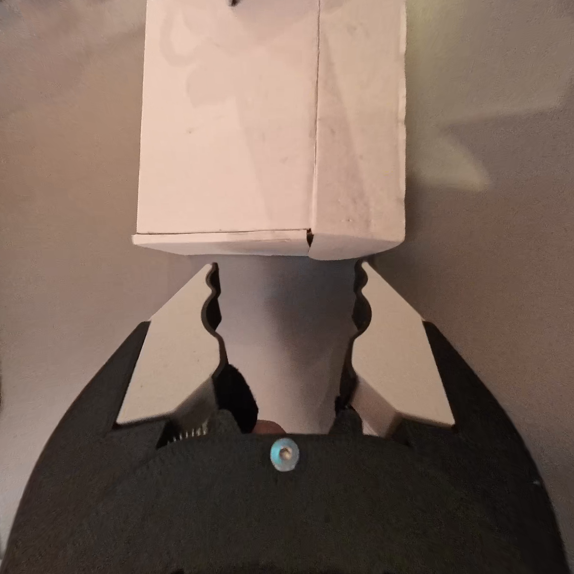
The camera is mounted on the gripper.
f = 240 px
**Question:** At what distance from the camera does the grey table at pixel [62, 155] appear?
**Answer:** 22.3 cm.

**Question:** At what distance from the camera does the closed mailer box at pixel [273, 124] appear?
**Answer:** 13.0 cm.

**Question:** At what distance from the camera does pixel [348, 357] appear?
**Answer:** 7.5 cm.

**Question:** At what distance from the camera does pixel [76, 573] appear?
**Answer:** 3.6 cm.

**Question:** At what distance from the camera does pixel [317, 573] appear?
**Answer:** 3.6 cm.

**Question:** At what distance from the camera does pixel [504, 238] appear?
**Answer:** 15.2 cm.

